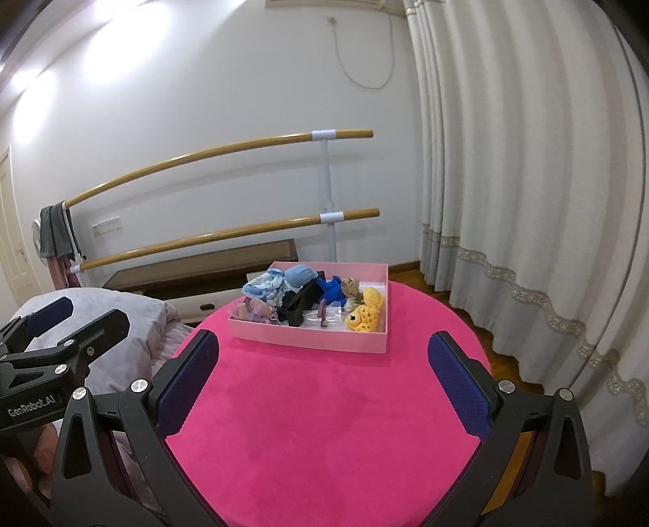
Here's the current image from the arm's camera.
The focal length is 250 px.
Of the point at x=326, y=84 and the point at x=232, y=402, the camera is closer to the point at x=232, y=402.
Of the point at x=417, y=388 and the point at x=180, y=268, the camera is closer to the point at x=417, y=388.
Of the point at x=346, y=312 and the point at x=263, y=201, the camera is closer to the point at x=346, y=312.
